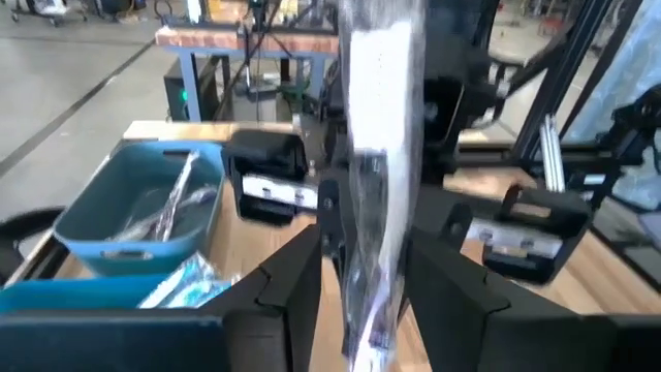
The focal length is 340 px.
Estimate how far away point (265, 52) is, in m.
1.488
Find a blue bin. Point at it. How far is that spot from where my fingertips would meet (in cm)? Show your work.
Where the fingertips would meet: at (363, 247), depth ≈ 11.0 cm
Blue bin: at (125, 194), depth ≈ 45.3 cm
Ahead = object depth − fingertip depth = 45.3 − 11.0 = 34.3 cm
Right of the fingertips ≈ -29.3 cm
Down from the fingertips ≈ -1.1 cm
Distance = √(ahead² + right² + down²) = √(34.3² + (-29.3)² + (-1.1)²) = 45.1 cm
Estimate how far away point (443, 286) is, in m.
0.075
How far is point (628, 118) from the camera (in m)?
0.669
